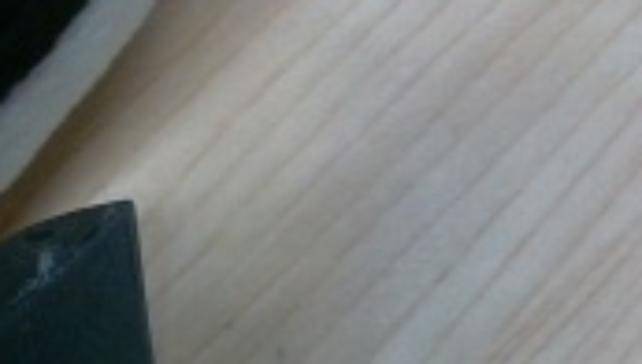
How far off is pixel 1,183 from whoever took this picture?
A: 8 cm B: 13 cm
A
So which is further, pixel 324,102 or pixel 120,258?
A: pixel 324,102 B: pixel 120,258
A
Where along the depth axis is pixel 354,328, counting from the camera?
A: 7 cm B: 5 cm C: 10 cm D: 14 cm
C
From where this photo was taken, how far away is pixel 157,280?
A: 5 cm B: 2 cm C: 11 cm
C
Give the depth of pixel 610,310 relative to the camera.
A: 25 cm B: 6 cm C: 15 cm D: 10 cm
D
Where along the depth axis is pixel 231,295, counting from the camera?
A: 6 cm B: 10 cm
B
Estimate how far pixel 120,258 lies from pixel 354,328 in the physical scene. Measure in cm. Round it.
3 cm
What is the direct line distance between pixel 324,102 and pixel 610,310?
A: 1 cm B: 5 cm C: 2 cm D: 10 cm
B
